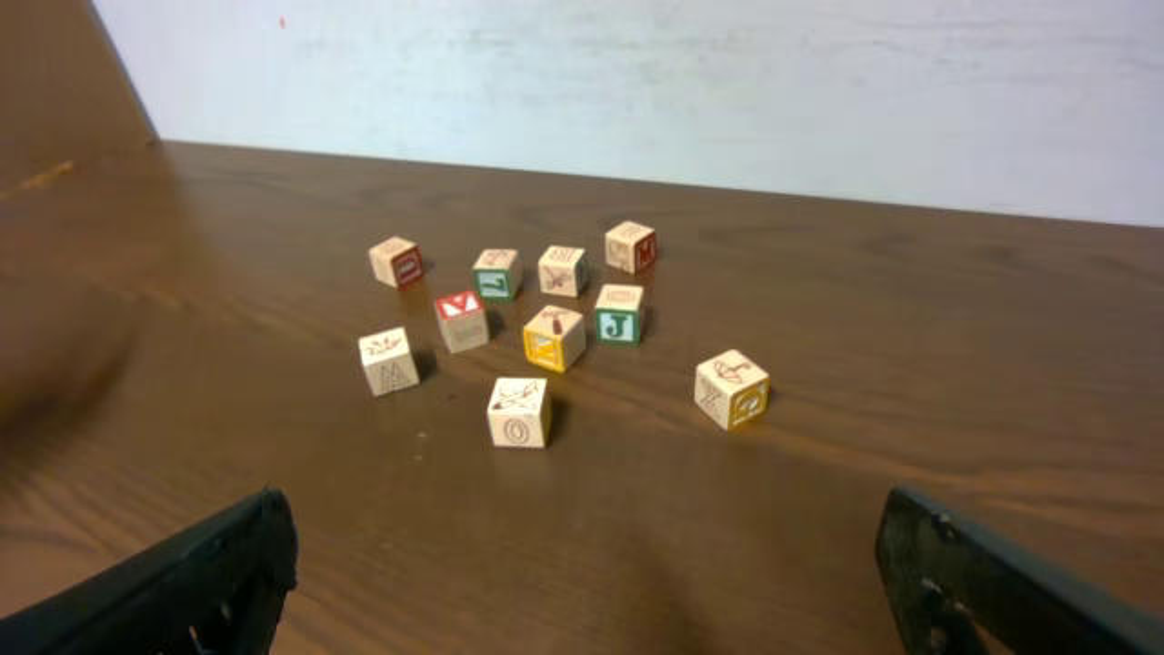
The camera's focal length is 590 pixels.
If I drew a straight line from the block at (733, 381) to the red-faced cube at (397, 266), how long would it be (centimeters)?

29.8 cm

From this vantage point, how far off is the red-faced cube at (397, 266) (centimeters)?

49.3 cm

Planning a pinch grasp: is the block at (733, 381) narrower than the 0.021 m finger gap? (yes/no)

no

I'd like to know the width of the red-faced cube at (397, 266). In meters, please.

0.042 m

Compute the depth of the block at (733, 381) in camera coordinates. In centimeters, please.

33.5 cm

